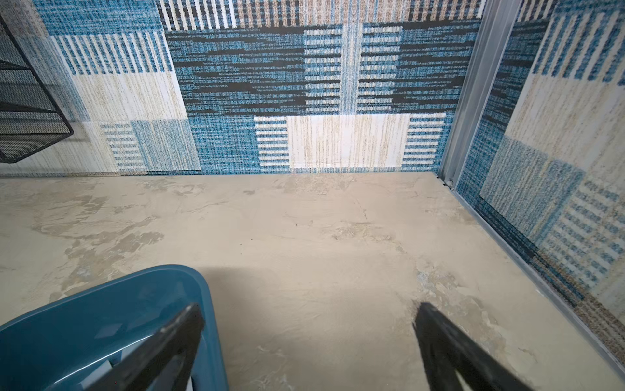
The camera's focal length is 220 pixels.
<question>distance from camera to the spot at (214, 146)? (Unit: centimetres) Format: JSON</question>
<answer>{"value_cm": 49.6}</answer>
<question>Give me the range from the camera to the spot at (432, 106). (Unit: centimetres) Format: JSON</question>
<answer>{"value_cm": 44.1}</answer>
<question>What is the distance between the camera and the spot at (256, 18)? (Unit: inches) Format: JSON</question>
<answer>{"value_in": 15.1}</answer>
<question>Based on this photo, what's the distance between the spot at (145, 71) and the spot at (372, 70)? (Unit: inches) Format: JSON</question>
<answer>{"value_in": 17.3}</answer>
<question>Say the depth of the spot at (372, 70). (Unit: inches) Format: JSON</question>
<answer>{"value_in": 16.4}</answer>
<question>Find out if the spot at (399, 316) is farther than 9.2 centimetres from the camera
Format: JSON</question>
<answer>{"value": true}</answer>
